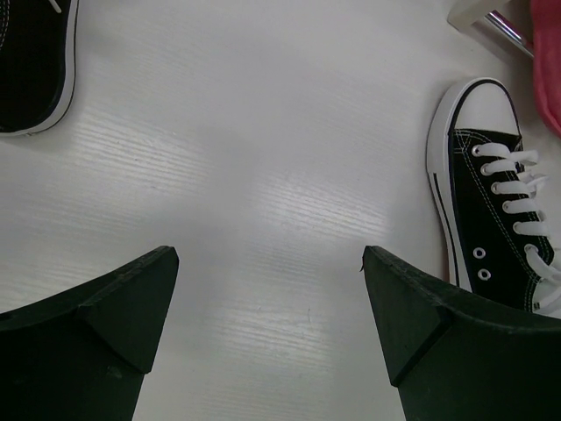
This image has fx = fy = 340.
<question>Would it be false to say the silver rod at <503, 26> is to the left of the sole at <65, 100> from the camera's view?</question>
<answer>Yes.</answer>
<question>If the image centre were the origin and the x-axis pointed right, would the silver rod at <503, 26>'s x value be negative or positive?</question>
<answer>Positive.</answer>
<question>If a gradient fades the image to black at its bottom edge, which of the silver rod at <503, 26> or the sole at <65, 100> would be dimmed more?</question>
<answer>The sole.</answer>
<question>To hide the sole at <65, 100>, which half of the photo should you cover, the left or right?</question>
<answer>Left.</answer>
